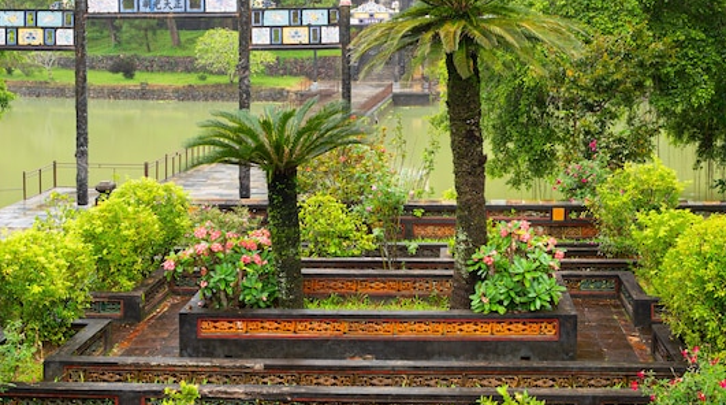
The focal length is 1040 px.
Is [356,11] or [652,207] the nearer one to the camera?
[652,207]

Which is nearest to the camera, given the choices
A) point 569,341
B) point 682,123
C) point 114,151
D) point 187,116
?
point 569,341

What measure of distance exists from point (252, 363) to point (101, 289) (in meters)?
3.99

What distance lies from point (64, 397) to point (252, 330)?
242 centimetres

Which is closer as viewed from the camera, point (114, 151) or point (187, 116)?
point (114, 151)

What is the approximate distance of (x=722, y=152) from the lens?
2153 cm

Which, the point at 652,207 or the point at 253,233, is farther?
the point at 652,207

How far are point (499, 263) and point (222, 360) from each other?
3.05m

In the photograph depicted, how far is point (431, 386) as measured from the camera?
30.7 ft

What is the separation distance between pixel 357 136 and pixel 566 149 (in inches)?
297

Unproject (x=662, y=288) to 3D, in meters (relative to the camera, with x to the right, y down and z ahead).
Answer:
(2.99, 0.85, 10.47)

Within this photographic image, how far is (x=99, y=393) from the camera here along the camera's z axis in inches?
348

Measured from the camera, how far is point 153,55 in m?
54.8

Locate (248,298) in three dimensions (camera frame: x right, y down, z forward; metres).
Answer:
(-1.22, 1.02, 11.04)

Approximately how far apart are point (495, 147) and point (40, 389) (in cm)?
1330

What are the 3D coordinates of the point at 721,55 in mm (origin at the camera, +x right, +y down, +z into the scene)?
(6444, -2649, 18729)

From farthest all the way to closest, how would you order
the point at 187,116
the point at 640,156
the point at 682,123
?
the point at 187,116
the point at 682,123
the point at 640,156

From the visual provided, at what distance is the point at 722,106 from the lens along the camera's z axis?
19775mm

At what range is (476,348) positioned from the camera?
34.3ft

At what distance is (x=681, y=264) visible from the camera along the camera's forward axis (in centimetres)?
993

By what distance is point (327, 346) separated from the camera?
10.6 m

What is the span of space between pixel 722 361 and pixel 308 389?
3.52 metres

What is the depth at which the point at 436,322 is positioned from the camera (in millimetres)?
10591
